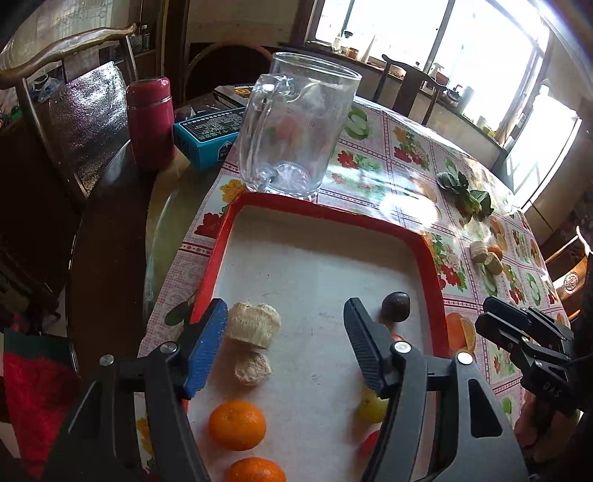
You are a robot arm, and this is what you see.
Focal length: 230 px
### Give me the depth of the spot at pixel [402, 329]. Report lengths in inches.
Its depth is about 7 inches.

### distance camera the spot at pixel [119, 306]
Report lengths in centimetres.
Depth: 17 centimetres.

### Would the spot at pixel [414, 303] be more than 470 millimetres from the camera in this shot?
No

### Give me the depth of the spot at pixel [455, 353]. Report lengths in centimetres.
It's 17 centimetres away.

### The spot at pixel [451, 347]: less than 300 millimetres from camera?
Yes

